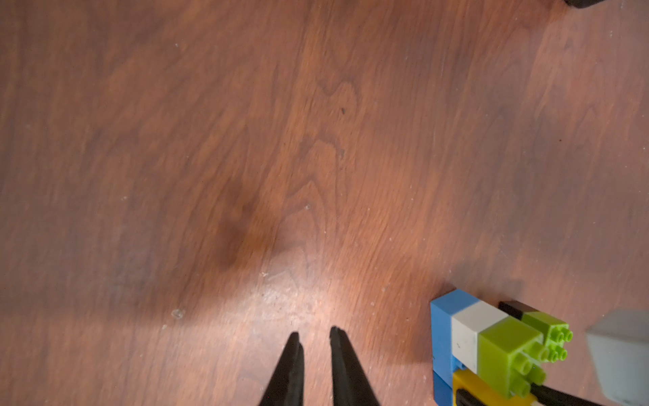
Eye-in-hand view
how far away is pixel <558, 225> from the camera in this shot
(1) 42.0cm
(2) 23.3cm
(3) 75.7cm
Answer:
2
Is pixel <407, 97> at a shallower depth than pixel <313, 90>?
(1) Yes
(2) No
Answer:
2
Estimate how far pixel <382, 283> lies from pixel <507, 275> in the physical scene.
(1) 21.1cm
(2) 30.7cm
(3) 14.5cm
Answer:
3
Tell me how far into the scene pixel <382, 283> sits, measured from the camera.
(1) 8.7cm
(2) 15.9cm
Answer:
2
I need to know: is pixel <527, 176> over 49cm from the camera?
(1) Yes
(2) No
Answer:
2
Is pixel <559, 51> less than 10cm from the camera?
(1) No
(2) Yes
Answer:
1
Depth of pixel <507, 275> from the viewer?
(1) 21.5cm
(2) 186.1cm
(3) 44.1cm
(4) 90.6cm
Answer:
1
